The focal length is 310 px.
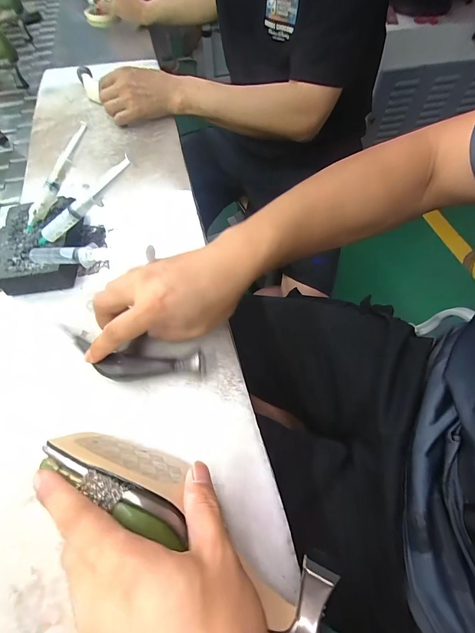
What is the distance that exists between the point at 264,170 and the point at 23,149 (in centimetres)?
54.1

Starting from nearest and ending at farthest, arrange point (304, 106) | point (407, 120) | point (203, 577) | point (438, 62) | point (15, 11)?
1. point (203, 577)
2. point (304, 106)
3. point (15, 11)
4. point (438, 62)
5. point (407, 120)

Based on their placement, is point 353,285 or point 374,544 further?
point 353,285

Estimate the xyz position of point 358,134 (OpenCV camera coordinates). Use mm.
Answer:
(296, -445, 756)

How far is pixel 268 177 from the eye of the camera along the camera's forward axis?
2.717 ft

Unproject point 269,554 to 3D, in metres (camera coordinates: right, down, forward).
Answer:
(0.025, 0.185, 0.241)

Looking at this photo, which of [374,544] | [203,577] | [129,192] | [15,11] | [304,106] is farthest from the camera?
[15,11]

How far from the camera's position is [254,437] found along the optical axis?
28.4cm

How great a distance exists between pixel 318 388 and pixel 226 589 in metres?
0.37

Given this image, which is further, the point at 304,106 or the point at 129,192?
the point at 304,106

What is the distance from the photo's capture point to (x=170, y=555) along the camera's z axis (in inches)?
6.45

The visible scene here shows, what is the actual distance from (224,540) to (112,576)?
6.1 centimetres

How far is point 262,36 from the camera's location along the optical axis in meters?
0.57

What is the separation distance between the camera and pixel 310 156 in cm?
76.1

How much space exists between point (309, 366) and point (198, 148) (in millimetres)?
604

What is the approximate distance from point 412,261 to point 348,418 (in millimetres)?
1097

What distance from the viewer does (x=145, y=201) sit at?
0.48 metres

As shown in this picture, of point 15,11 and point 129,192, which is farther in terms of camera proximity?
point 15,11

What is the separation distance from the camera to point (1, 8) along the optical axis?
88.0cm

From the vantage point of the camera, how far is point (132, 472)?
0.21 m

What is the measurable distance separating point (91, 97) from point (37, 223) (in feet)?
1.28

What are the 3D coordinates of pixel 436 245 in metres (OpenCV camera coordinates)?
(0.824, -0.293, 1.284)

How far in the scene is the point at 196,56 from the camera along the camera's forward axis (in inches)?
85.96
